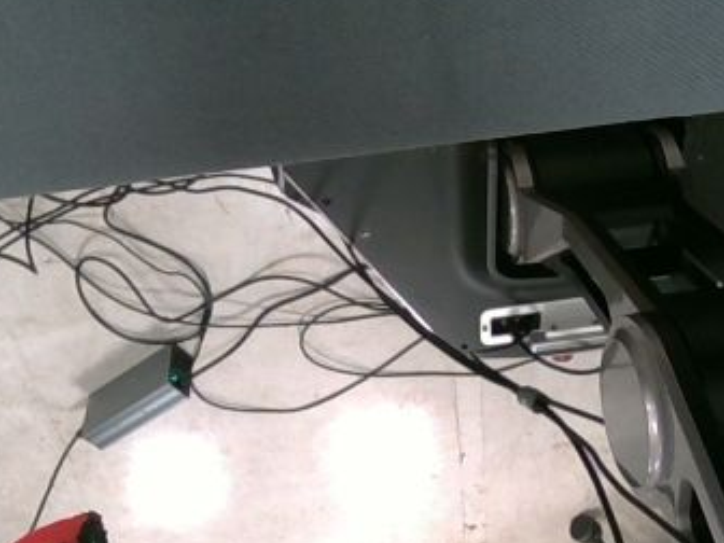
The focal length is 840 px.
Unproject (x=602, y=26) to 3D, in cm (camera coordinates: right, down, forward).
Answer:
(5.0, -5.1, 18.3)

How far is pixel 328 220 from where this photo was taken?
896 mm

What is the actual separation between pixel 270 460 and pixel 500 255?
2.491ft

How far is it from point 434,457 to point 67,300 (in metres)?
0.710

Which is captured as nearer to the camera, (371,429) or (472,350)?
(472,350)

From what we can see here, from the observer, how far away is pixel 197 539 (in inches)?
63.96

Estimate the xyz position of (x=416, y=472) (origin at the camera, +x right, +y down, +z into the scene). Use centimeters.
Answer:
(10.3, 38.1, 155.6)

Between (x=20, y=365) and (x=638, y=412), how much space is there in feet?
3.557

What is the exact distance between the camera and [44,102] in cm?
18.1

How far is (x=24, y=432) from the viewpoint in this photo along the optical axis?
1.403 metres

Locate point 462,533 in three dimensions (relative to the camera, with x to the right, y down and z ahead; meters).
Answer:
(0.206, 0.540, 1.689)

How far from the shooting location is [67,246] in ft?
3.894

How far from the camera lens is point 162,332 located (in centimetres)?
130.1

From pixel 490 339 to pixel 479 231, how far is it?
0.491 ft

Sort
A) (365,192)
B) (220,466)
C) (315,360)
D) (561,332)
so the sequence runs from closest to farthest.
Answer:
1. (365,192)
2. (561,332)
3. (315,360)
4. (220,466)

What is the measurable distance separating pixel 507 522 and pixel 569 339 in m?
0.816

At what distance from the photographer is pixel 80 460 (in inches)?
57.34

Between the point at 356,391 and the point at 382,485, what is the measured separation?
10.41 inches

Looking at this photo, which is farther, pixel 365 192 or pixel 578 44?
pixel 365 192

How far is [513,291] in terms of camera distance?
937 millimetres

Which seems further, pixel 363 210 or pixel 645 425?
pixel 363 210

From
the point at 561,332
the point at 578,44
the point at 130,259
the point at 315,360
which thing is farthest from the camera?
the point at 315,360

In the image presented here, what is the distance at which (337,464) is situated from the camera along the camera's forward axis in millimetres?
1518
